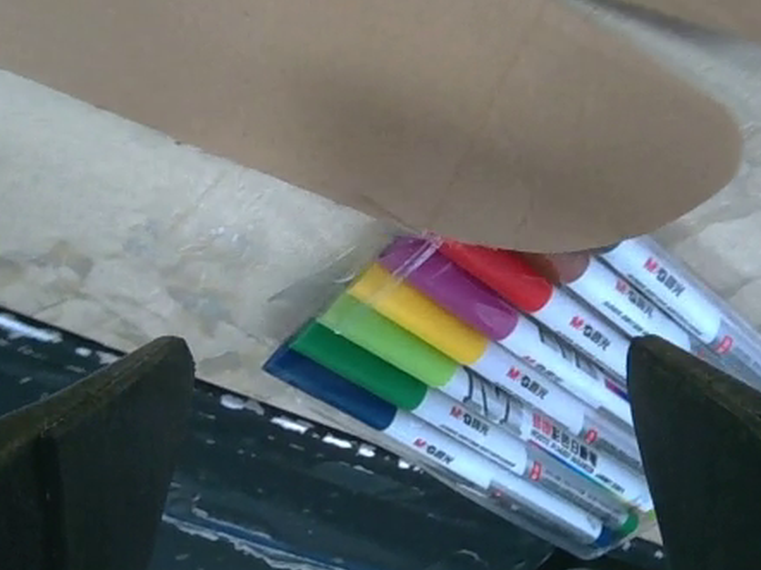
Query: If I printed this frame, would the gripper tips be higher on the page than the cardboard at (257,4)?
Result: No.
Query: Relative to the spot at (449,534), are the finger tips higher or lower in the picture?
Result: In the picture, the finger tips appear higher than the spot at (449,534).
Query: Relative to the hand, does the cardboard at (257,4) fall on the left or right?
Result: Going by the photo, left.
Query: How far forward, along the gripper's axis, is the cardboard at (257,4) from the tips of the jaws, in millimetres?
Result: Looks like 65mm.
